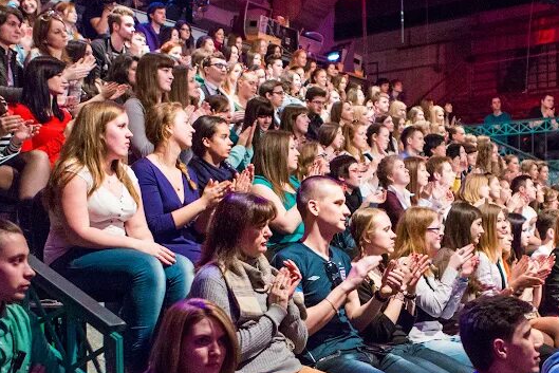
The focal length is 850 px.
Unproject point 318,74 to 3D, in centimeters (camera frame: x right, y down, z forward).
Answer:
(49, -136, 1054)

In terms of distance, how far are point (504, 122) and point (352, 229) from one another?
10.9 metres

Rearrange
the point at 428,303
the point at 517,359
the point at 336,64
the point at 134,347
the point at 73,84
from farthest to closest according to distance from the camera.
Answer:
1. the point at 336,64
2. the point at 73,84
3. the point at 428,303
4. the point at 134,347
5. the point at 517,359

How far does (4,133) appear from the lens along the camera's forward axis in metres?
4.13

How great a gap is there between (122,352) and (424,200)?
3.63m

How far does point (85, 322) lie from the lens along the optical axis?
2576mm

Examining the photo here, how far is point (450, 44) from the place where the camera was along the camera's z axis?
17.5 meters

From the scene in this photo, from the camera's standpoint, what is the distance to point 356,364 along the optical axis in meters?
3.34

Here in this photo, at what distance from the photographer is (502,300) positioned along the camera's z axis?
95.1 inches

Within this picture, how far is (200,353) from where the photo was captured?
7.43 ft

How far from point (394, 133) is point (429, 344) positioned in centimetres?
526

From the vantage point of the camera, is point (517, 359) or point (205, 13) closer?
point (517, 359)

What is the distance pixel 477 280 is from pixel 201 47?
14.6ft

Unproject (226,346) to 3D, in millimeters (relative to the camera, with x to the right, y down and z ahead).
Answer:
(-144, 438, 2321)

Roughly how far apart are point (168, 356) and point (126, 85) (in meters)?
3.41

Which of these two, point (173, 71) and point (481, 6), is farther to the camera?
point (481, 6)

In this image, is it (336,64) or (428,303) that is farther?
(336,64)

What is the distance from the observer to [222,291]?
2883mm

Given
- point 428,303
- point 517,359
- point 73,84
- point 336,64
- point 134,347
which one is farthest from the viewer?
point 336,64

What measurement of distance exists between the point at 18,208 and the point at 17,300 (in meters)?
1.76

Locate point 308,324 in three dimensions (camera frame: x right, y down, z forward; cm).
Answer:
(11, 54, 328)

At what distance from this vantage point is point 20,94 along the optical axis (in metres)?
4.65

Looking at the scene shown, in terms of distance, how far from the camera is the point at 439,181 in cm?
637
